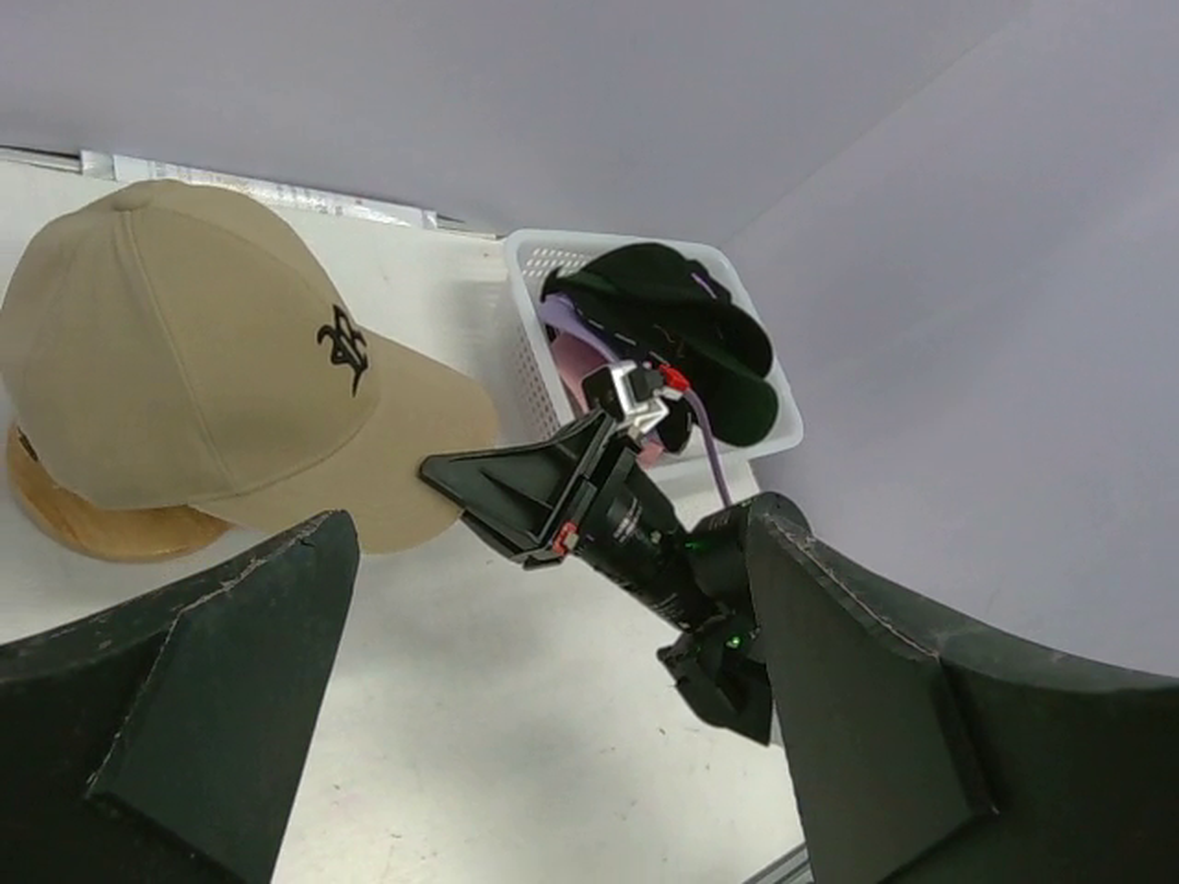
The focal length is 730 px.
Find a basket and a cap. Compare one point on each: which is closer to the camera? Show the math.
Basket: pixel (535, 253), depth ≈ 71.3 cm
Cap: pixel (186, 360), depth ≈ 33.5 cm
Comparison: 33.5 < 71.3
Closer to the camera: cap
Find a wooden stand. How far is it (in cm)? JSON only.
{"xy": [113, 535], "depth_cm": 47.0}
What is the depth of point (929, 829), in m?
0.07
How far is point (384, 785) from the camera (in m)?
0.53
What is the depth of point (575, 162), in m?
0.78
